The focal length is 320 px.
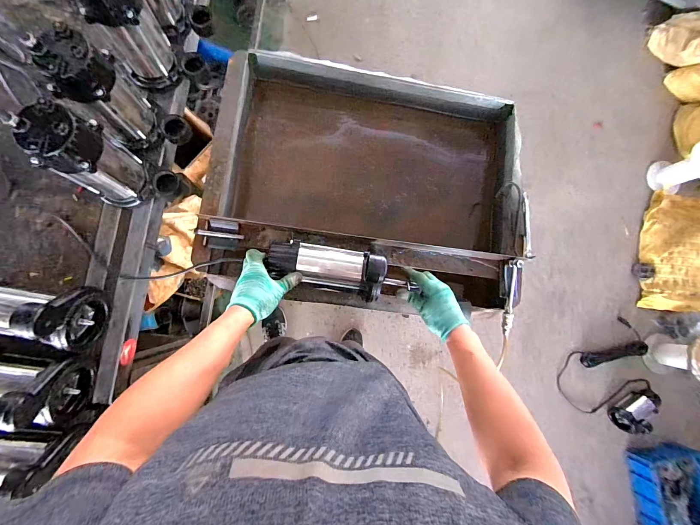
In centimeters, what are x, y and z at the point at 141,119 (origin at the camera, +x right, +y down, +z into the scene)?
(-42.2, -28.9, 64.3)

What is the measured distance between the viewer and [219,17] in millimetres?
1746

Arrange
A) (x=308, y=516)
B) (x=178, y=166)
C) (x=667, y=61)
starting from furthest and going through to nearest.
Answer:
(x=667, y=61), (x=178, y=166), (x=308, y=516)

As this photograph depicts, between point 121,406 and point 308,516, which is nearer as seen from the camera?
point 308,516

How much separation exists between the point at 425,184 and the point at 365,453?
0.76 m

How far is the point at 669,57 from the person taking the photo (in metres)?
1.58

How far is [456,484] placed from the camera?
296mm

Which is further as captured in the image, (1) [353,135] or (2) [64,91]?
(1) [353,135]

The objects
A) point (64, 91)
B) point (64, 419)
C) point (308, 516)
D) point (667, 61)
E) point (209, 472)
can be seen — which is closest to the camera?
point (308, 516)

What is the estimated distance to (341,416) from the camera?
1.148 ft

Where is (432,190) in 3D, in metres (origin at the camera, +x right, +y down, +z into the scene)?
(0.238, -0.208, 0.920)

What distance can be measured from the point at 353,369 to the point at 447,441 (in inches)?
45.95

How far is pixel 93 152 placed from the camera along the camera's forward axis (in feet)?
1.73

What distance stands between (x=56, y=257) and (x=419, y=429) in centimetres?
78.0

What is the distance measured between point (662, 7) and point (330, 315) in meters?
2.28

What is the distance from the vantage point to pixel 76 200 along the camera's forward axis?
67.9 centimetres

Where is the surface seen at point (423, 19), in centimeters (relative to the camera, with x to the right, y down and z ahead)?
(35.8, -118.0, 154.8)

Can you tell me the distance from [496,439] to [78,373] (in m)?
0.75

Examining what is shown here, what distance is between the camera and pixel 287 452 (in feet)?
0.93

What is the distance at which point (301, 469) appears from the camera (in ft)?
0.87

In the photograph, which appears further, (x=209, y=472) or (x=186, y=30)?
(x=186, y=30)

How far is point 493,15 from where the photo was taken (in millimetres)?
1581

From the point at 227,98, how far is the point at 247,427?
0.70m
